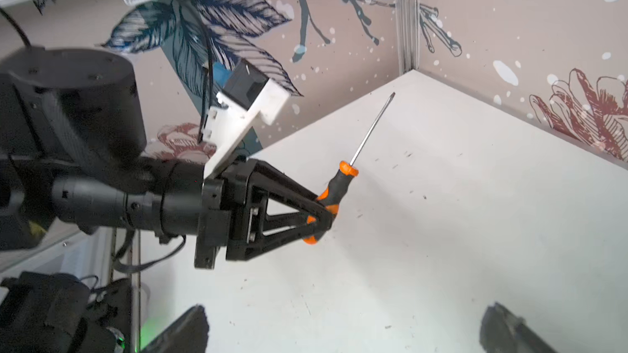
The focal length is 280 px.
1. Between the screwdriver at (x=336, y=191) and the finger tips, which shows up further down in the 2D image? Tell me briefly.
The finger tips are further down in the 2D image.
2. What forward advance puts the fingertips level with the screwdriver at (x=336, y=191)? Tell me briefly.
About 15.5 cm.
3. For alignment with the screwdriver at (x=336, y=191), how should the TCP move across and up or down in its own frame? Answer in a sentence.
It's 0.7 cm to the left and 5.3 cm down.
